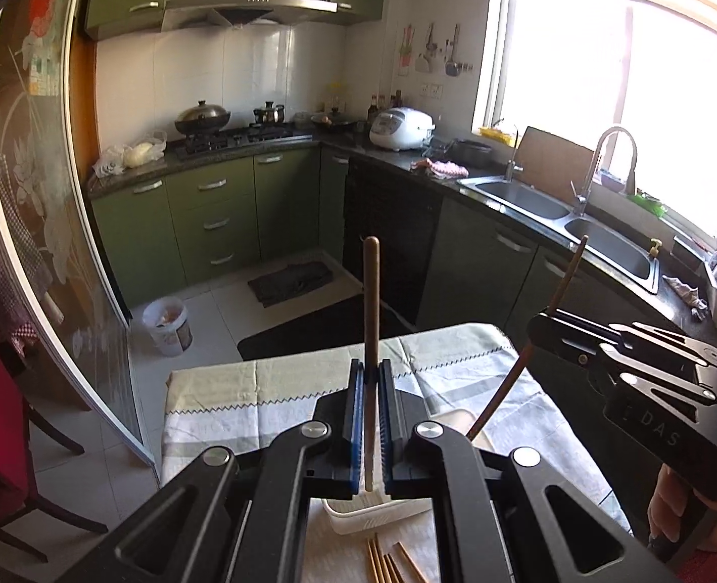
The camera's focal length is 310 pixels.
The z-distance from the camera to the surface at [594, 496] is 11.2in.
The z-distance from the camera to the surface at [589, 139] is 40.3in.
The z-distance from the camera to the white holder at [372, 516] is 8.8in.
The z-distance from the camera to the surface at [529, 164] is 47.2in.
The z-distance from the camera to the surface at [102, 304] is 41.4in.
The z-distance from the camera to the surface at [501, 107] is 52.5in.
